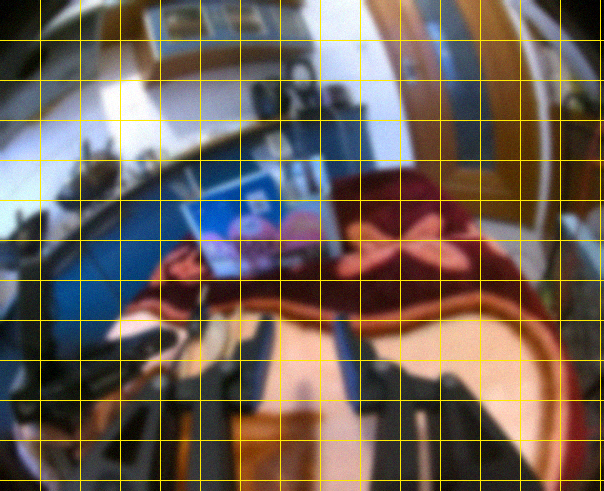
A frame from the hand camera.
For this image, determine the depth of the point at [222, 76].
1.029 m, roughly.
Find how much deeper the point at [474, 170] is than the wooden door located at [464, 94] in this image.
I'd say 0.242 m.
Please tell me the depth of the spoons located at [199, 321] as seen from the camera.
The camera is 0.220 m from the spoons located at [199, 321].
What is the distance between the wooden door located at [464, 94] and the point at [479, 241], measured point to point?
Looks like 1.267 m.
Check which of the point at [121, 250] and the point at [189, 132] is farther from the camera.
The more distant is the point at [189, 132].
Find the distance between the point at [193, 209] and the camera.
It's 0.257 m away.
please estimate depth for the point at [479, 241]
That's 0.205 m.
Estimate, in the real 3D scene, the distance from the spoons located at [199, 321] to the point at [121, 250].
Approximately 0.554 m.
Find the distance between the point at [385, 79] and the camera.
It's 1.031 m away.
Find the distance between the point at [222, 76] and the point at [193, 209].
Just about 1.381 m.
